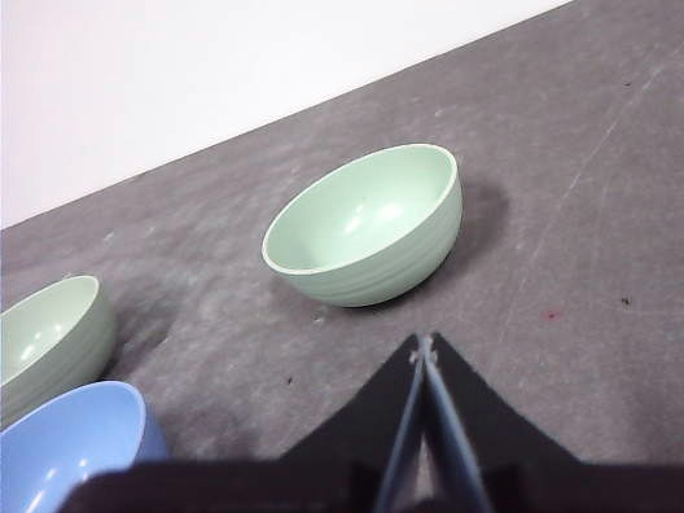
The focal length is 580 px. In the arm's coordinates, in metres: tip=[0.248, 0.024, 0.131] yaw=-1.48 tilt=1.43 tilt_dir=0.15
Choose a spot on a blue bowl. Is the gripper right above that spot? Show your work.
Blue bowl: pixel (73, 464)
Spot straight below the gripper: below the image
Error right in the image ≈ -0.249 m
Error up in the image ≈ 0.116 m
Image right, in the arm's axes = (cos(yaw), sin(yaw)) = (cos(-1.48), sin(-1.48)) = (0.091, -0.996)
Image up, in the arm's axes = (-sin(yaw), cos(yaw)) = (0.996, 0.091)
Move = error right × image right + error up × image up = -0.249 × (0.091, -0.996) + 0.116 × (0.996, 0.091) = (0.093, 0.259) m
Target = tip + move = (0.248, 0.024) + (0.093, 0.259) = (0.341, 0.283) m
Distance to move = √(0.093² + 0.259²) = 0.275 m
Lined up (within 0.02 m)? 0.275 ≥ 0.02, so no
